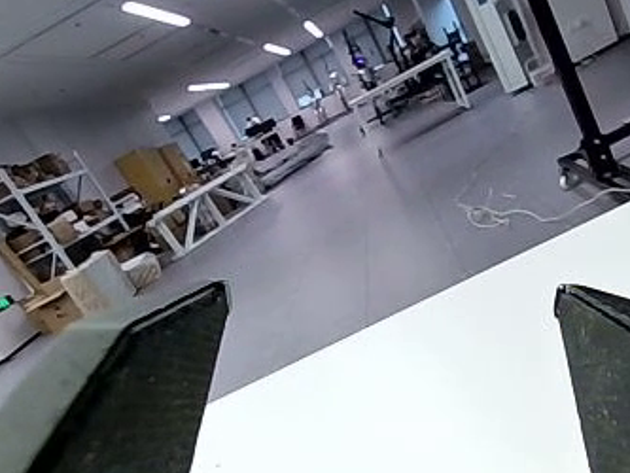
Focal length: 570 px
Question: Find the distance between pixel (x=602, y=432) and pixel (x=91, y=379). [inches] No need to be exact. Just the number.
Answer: 3

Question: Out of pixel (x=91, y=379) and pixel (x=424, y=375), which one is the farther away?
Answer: pixel (x=424, y=375)

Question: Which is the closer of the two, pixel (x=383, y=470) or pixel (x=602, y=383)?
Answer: pixel (x=602, y=383)

